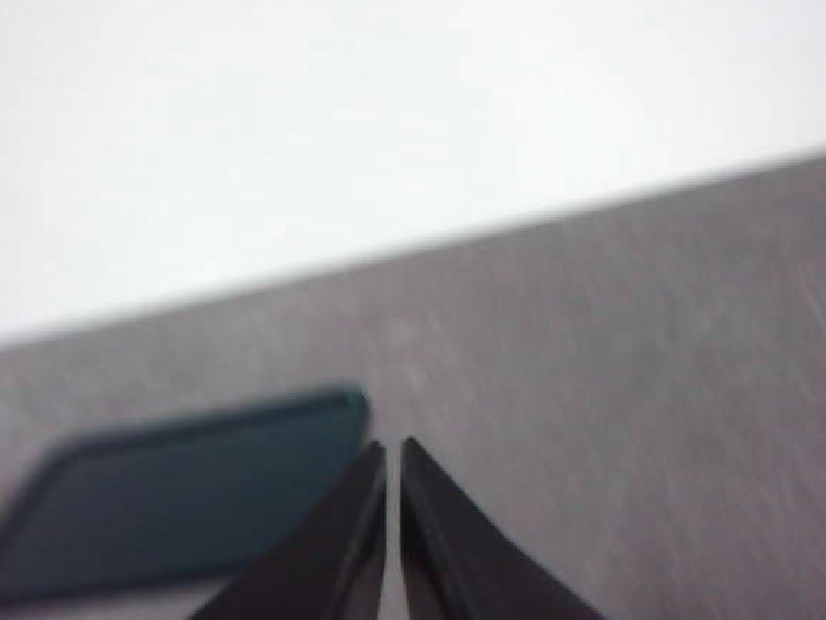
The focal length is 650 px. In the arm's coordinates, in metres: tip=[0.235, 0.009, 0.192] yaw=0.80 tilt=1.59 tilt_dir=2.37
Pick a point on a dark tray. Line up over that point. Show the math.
Dark tray: at (163, 496)
Going straight down, the gripper lands: below the picture
Error right in the picture ≈ -0.203 m
Error up in the picture ≈ 0.259 m
Picture right, in the arm's axes = (cos(yaw), sin(yaw)) = (cos(0.80), sin(0.80)) = (0.697, 0.717)
Picture up, in the arm's axes = (-sin(yaw), cos(yaw)) = (-0.717, 0.697)
Move = error right × picture right + error up × picture up = -0.203 × (0.697, 0.717) + 0.259 × (-0.717, 0.697) = (-0.327, 0.035) m
Goal = tip + move = (0.235, 0.009) + (-0.327, 0.035) = (-0.092, 0.044) m
Length of the move = √((-0.327)² + 0.035²) = 0.329 m
Lined up already (within 0.02 m)? 0.329 ≥ 0.02, so no
